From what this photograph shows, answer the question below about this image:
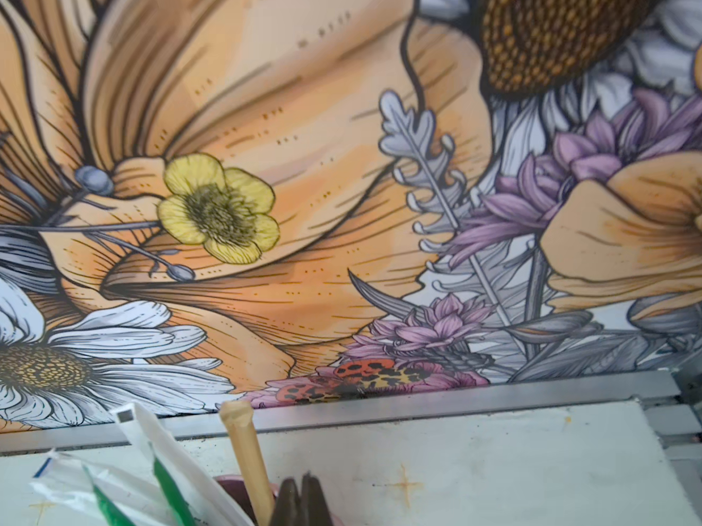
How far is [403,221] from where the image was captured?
185 mm

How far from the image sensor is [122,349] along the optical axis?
0.835 feet

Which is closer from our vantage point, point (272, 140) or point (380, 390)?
point (272, 140)

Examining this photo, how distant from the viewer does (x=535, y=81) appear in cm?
14.1

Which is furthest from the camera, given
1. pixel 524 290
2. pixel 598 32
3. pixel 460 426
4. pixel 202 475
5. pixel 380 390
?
pixel 380 390

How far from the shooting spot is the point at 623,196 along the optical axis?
18.9 centimetres

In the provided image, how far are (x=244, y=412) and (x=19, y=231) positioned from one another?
144mm

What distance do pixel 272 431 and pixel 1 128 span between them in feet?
1.021

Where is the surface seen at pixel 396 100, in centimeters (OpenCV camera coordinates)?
(1.5, -5.5, 13.8)

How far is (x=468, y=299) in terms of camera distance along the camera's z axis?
0.245 metres

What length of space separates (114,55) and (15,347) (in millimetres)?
257

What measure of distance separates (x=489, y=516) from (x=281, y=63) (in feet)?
1.089

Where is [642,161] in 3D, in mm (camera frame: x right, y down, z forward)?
(121, -39, 174)

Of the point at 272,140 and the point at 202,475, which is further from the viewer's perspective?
the point at 202,475

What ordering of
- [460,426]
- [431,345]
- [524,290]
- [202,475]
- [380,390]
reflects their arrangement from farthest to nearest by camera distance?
[380,390], [460,426], [431,345], [524,290], [202,475]

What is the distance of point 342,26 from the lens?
118 mm

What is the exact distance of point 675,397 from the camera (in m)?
0.352

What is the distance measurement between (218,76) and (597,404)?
374mm

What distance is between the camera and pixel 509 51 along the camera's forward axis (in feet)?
0.432

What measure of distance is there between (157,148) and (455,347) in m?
0.252

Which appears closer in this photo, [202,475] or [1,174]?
[1,174]

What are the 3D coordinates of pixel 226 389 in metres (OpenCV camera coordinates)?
(-0.124, 0.118, 0.331)

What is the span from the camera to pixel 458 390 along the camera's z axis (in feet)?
1.188
